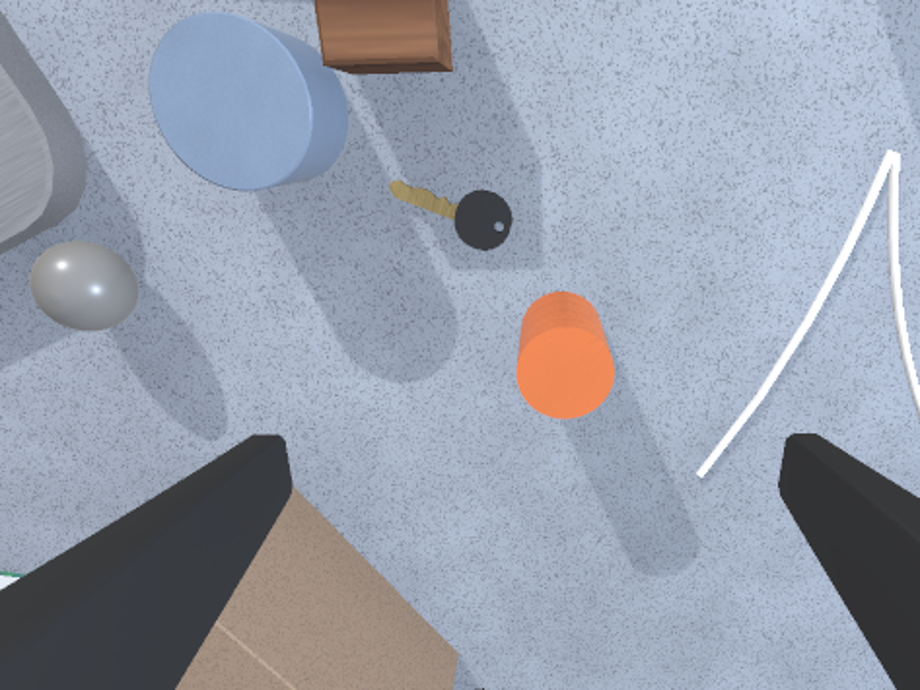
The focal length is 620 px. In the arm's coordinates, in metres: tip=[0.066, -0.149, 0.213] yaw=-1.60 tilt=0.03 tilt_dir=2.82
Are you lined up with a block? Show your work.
Block: at (382, 10)
Spot straight below the gripper: (539, 277)
Error right in the picture ~ -0.048 m
Error up in the picture ~ 0.089 m
Picture right, in the arm's axes = (cos(yaw), sin(yaw)) = (cos(-1.60), sin(-1.60)) = (-0.029, -1.000)
Picture up, in the arm's axes = (-sin(yaw), cos(yaw)) = (1.000, -0.029)
Move = error right * picture right + error up * picture up = -0.048 * (-0.029, -1.000) + 0.089 * (1.000, -0.029) = (0.090, 0.045) m
New position = tip + move = (0.066, -0.149) + (0.090, 0.045) = (0.156, -0.104) m
Length of the move = sqrt(0.090**2 + 0.045**2) = 0.101 m
Lined up (within 0.02 m)? 0.101 >= 0.02, so no
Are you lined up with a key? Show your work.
Key: at (463, 214)
Spot straight below the gripper: (539, 277)
Error right in the picture ~ -0.030 m
Error up in the picture ~ 0.026 m
Picture right, in the arm's axes = (cos(yaw), sin(yaw)) = (cos(-1.60), sin(-1.60)) = (-0.029, -1.000)
Picture up, in the arm's axes = (-sin(yaw), cos(yaw)) = (1.000, -0.029)
Move = error right * picture right + error up * picture up = -0.030 * (-0.029, -1.000) + 0.026 * (1.000, -0.029) = (0.027, 0.029) m
New position = tip + move = (0.066, -0.149) + (0.027, 0.029) = (0.093, -0.120) m
Length of the move = sqrt(0.027**2 + 0.029**2) = 0.040 m
Lined up (within 0.02 m)? 0.040 >= 0.02, so no
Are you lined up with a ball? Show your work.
Ball: at (84, 286)
Spot straight below the gripper: (539, 277)
Error right in the picture ~ -0.168 m
Error up in the picture ~ 0.004 m
Picture right, in the arm's axes = (cos(yaw), sin(yaw)) = (cos(-1.60), sin(-1.60)) = (-0.029, -1.000)
Picture up, in the arm's axes = (-sin(yaw), cos(yaw)) = (1.000, -0.029)
Move = error right * picture right + error up * picture up = -0.168 * (-0.029, -1.000) + 0.004 * (1.000, -0.029) = (0.009, 0.168) m
New position = tip + move = (0.066, -0.149) + (0.009, 0.168) = (0.075, 0.019) m
Length of the move = sqrt(0.009**2 + 0.168**2) = 0.168 m
Lined up (within 0.02 m)? 0.168 >= 0.02, so no
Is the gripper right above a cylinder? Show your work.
Cylinder: at (563, 356)
Spot straight below the gripper: (539, 277)
Error right in the picture ~ 0.008 m
Error up in the picture ~ -0.016 m
Picture right, in the arm's axes = (cos(yaw), sin(yaw)) = (cos(-1.60), sin(-1.60)) = (-0.029, -1.000)
Picture up, in the arm's axes = (-sin(yaw), cos(yaw)) = (1.000, -0.029)
Move = error right * picture right + error up * picture up = 0.008 * (-0.029, -1.000) + (-0.016) * (1.000, -0.029) = (-0.016, -0.008) m
New position = tip + move = (0.066, -0.149) + (-0.016, -0.008) = (0.050, -0.157) m
Length of the move = sqrt((-0.016)**2 + (-0.008)**2) = 0.018 m
Lined up (within 0.02 m)? 0.018 < 0.02, so yes
